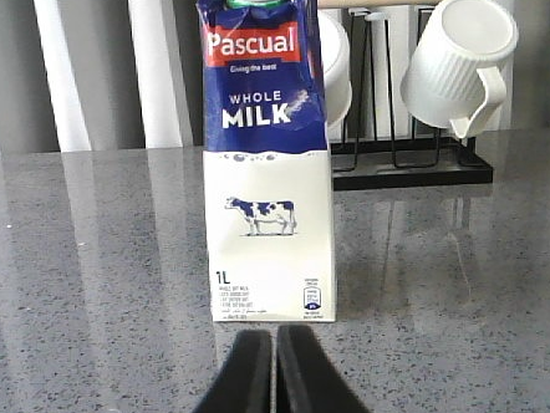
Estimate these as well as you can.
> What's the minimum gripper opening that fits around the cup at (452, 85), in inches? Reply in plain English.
A grasp on the cup at (452, 85) requires a jaw opening of about 3.2 in.
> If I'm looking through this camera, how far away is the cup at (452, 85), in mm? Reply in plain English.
The camera sees the cup at (452, 85) at a depth of 530 mm.
